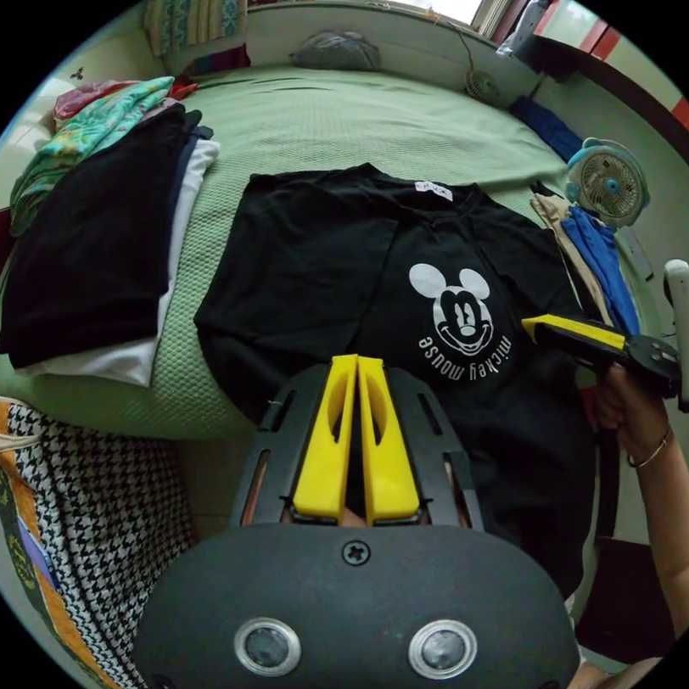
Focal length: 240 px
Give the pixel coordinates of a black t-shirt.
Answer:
(315,265)
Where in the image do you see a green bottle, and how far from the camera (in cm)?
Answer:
green bottle not found
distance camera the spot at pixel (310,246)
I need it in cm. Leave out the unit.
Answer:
27.8
